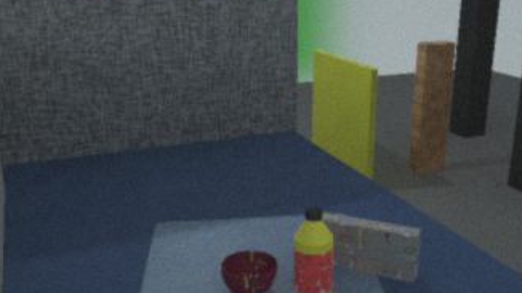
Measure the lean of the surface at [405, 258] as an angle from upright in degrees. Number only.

1

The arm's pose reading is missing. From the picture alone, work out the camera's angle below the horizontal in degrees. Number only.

18

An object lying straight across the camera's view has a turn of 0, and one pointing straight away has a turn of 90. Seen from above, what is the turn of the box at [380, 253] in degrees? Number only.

26

